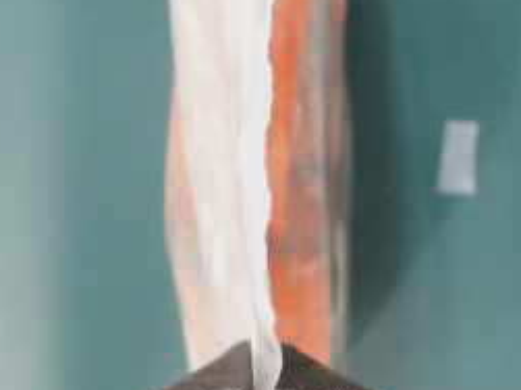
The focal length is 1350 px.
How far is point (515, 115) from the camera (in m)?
0.331
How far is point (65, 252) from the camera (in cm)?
34.3
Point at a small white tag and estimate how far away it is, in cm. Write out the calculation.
Pixel: (455, 179)
Edges: (456, 193), (462, 120)
Size in the image = √((462 − 456)² + (193 − 120)²) = 73 px
Real size ≈ 1.8 cm
Distance from the camera = focal length × real size / size in the image = 1350 × 1.8 / 73 = 33.3 cm
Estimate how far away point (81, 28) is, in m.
0.322
